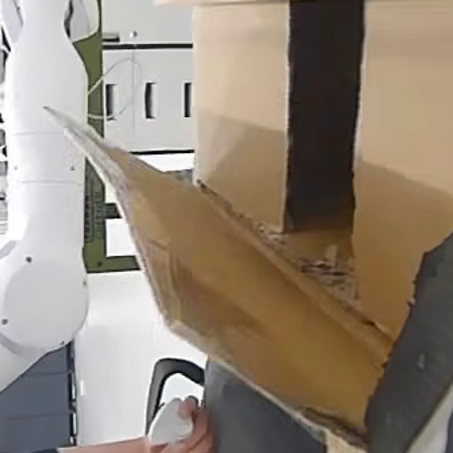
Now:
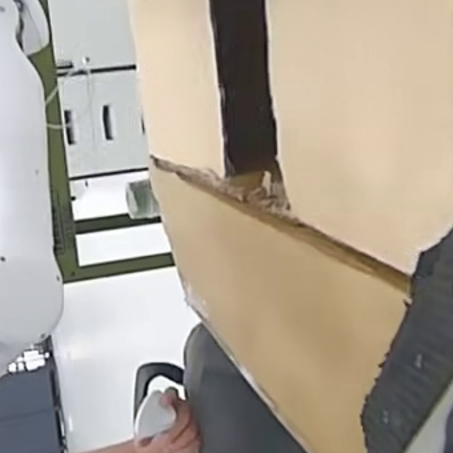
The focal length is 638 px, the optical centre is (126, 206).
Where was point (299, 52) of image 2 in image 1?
[398, 137]
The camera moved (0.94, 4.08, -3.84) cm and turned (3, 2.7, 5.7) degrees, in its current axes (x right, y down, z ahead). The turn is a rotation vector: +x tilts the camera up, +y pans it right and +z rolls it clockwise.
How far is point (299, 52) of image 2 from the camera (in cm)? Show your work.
In image 1: (398, 137)
Lens distortion: too large to triangulate
Estimated depth ≈ 25.1 cm
